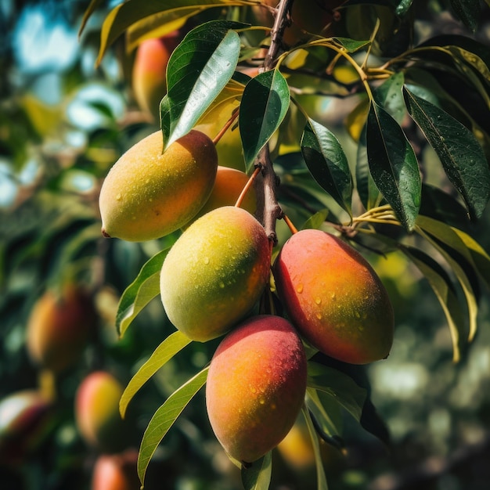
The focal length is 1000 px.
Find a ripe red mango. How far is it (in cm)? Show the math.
Location: (256, 386)
Endpoints: (240, 461), (272, 315)
Size in the image = √((272 - 240)² + (461 - 315)²) = 149 px
True size ≈ 10.6 cm
Distance = focal length · true size / size in the image = 1000 · 10.6 / 149 = 71.1 cm
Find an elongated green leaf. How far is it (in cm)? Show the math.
Location: (394, 164)
Endpoints: (373, 102), (412, 227)
Size in the image = √((412 - 373)² + (227 - 102)²) = 131 px
True size ≈ 10.1 cm
Distance = focal length · true size / size in the image = 1000 · 10.1 / 131 = 77.1 cm
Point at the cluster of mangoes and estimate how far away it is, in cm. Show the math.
Location: (238, 285)
Endpoints: (135, 146), (306, 383)
Size in the image = √((306 - 135)² + (383 - 146)²) = 292 px
True size ≈ 21.6 cm
Distance = focal length · true size / size in the image = 1000 · 21.6 / 292 = 74.0 cm
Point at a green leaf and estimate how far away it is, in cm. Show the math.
Location: (454, 150)
Endpoints: (405, 88), (487, 202)
Size in the image = √((487 - 405)² + (202 - 88)²) = 140 px
True size ≈ 10.9 cm
Distance = focal length · true size / size in the image = 1000 · 10.9 / 140 = 77.9 cm
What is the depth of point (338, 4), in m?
0.923
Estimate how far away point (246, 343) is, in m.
0.716
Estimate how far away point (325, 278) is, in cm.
73.9
